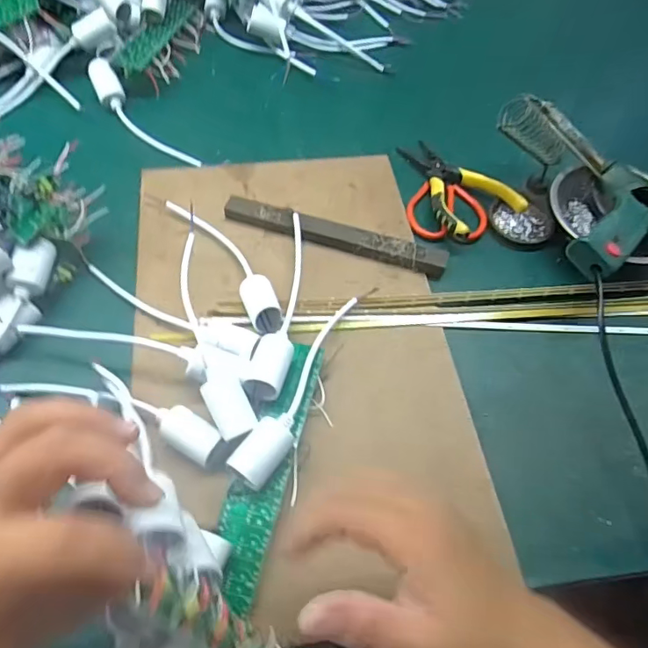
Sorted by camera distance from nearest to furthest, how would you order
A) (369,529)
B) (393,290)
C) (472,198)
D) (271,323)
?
(369,529), (271,323), (393,290), (472,198)

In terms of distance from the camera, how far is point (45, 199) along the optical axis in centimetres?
40.9

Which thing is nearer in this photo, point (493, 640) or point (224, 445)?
point (493, 640)

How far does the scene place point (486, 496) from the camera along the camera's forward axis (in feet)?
1.181

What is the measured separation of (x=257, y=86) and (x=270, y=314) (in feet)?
1.126

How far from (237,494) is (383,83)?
0.507m

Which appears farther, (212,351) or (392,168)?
(392,168)

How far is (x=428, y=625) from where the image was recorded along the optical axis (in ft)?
0.657

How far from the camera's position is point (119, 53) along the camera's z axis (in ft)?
1.834

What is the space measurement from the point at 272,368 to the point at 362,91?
1.299 feet

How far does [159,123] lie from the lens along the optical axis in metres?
0.550

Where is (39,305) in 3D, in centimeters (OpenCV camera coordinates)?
(-24.1, -1.6, 42.3)

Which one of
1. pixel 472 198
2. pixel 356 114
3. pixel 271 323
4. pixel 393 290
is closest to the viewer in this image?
pixel 271 323

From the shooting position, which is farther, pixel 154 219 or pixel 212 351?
pixel 154 219

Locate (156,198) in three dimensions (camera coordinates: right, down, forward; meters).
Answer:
(-0.166, -0.125, 0.494)

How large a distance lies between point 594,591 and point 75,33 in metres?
1.147

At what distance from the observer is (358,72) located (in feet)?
2.012

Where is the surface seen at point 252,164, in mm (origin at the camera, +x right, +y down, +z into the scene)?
(-75, -168, 525)

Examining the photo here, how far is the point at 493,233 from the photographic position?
49.5 centimetres

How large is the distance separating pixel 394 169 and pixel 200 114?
0.746 ft

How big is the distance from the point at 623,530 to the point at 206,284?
38.3 cm

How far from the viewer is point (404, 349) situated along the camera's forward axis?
0.419 metres

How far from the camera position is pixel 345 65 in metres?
0.614
